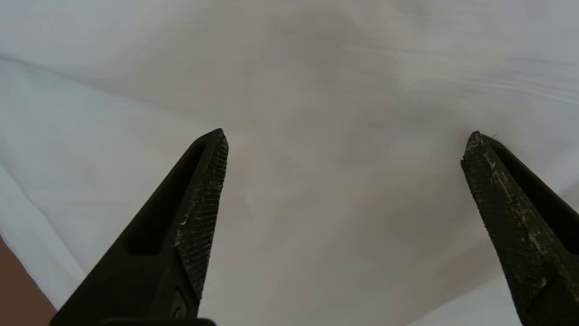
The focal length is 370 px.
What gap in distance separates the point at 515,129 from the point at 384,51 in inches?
2.72

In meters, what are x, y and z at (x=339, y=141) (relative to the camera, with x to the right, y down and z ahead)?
(0.027, -0.011, 0.196)

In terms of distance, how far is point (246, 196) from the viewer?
0.23 m

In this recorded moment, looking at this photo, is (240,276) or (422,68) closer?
(422,68)

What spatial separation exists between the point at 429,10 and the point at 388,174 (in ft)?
0.27

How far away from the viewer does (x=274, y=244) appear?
234 mm

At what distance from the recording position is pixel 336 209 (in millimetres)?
213

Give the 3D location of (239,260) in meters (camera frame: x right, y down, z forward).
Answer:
(-0.031, 0.063, 0.244)

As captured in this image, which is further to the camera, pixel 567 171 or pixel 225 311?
pixel 225 311

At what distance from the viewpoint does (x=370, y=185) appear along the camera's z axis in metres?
0.20

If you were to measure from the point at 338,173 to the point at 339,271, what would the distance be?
6.4cm

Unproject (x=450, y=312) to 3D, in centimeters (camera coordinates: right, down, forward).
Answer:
(9.6, 8.9, 21.5)

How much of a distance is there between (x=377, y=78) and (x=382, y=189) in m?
0.06

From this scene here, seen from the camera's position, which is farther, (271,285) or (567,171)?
(271,285)

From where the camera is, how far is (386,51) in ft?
0.57

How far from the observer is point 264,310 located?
0.801 ft

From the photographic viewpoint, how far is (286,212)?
225 mm

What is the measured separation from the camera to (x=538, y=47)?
0.15 metres

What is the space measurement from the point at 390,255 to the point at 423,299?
0.04 meters

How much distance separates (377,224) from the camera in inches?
8.09
